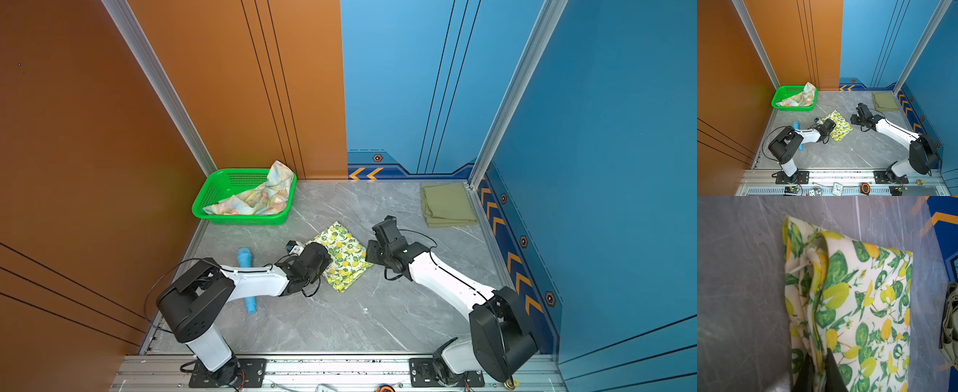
> Which has more distance from the camera: the spot at pixel x=813, y=204 or the folded edge layers at x=819, y=314?
the spot at pixel x=813, y=204
> How much is the distance from the spot at pixel x=699, y=364 to the folded edge layers at x=819, y=314?
about 7.7 cm
> Roughly how far is the spot at pixel x=908, y=253 from the spot at pixel x=937, y=319 in the actual scene?
about 33.0 cm
> Which of the spot at pixel x=716, y=271 and the spot at pixel x=891, y=355 is at the front, depth-wise?
the spot at pixel x=716, y=271
> Which lies at the greater depth: the spot at pixel x=788, y=326 or the spot at pixel x=908, y=253?
the spot at pixel x=908, y=253
